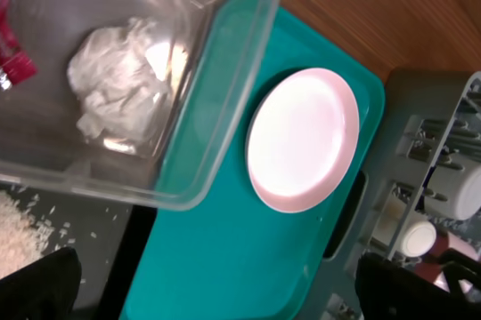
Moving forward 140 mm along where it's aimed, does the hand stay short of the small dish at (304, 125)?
Yes.
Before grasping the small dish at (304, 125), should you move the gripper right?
Yes.
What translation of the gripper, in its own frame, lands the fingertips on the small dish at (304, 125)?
Right: 111 mm, down: 54 mm and forward: 291 mm.
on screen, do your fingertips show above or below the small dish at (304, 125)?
Below.
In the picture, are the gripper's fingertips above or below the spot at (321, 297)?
Above.
